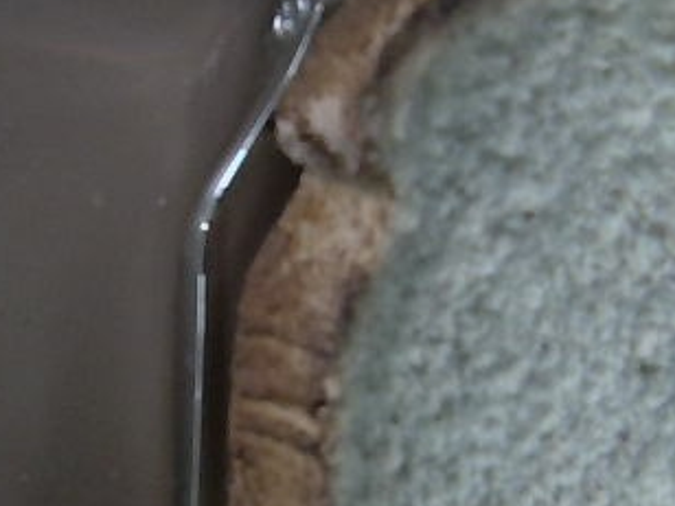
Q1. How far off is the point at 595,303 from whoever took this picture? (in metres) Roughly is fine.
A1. 0.14 metres.

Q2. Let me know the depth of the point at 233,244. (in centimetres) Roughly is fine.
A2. 13 centimetres.

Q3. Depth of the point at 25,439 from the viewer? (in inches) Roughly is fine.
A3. 5 inches.

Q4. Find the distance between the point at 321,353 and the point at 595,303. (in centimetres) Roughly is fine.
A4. 4 centimetres.

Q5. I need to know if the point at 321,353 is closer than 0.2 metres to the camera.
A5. Yes.

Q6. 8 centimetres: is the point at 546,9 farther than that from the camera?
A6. Yes.

